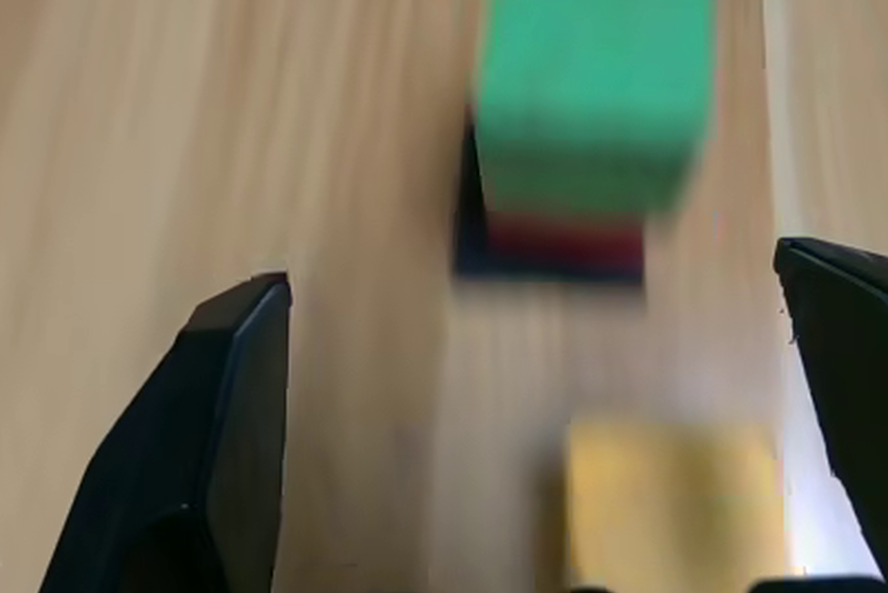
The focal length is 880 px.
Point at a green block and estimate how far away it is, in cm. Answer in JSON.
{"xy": [591, 69], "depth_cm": 16.0}
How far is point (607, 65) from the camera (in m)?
0.160
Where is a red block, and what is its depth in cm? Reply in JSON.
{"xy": [564, 240], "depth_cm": 22.6}
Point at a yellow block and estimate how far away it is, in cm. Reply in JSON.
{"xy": [673, 514], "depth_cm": 16.1}
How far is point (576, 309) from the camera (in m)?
0.224
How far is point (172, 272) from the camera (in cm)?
23.8
